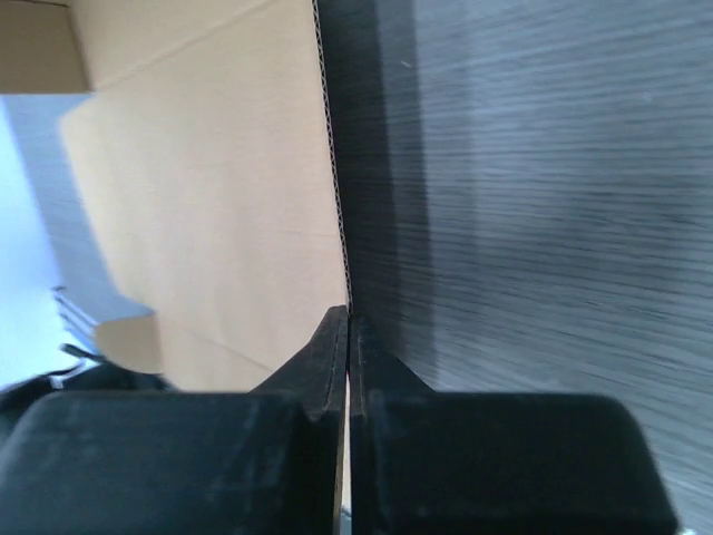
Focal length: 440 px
Between the surface at column 412, row 416 and the surface at column 230, row 33, the one that comes first in depth is the surface at column 412, row 416.
Comparing the surface at column 207, row 87 with the surface at column 19, row 269, the nearer to the camera is the surface at column 207, row 87.
Along the camera's viewing axis, the surface at column 499, row 109 is 12 cm out.
Looking through the camera, the surface at column 446, row 332 is about 16 cm away.
The surface at column 334, row 55 appears at a camera distance of 16 cm.
